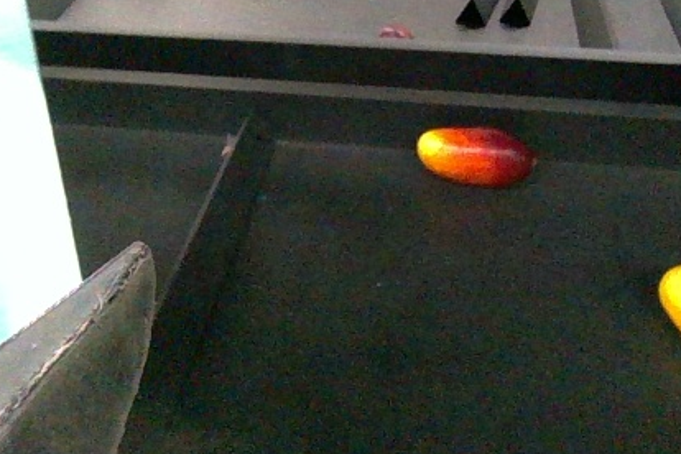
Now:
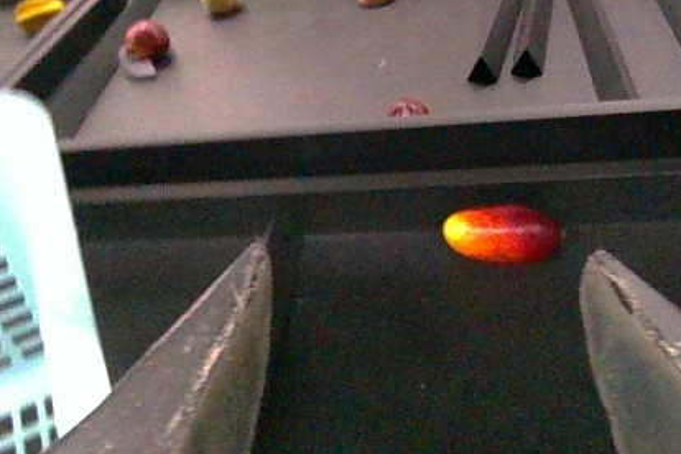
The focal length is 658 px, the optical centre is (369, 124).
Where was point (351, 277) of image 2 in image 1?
[319, 180]
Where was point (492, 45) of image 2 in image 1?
out of view
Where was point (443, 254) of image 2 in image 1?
[414, 167]
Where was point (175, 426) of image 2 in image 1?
on the gripper
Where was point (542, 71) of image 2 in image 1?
[530, 21]
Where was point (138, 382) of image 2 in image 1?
on the gripper
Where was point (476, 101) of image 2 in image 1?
[462, 37]
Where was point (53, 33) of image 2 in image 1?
out of view
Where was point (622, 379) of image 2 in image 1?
on the gripper
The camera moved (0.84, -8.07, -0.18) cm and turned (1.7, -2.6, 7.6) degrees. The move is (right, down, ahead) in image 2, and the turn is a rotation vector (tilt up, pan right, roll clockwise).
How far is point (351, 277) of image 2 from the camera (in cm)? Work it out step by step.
Match in image 1: (319, 180)
Lens distortion: small
Without the rotation = (319, 180) rotated by (-1.7, 2.6, -7.6) degrees = (358, 204)
Parallax in y = 204 - 277 = -73 px
Pixels from centre = 204 - 124 = 80 px
Depth = (focal length * move down - pixels from centre * move ahead) / parallax = (658 * (-8.07) - 80 * (-0.18)) / (-73) = (-5310.06 - (-14.4)) / (-73) = -5295.66 / (-73) = 72.5 cm
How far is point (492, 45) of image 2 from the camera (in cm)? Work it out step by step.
Match in image 1: out of view, so can't triangulate
Estimated depth ≈ 105.0 cm
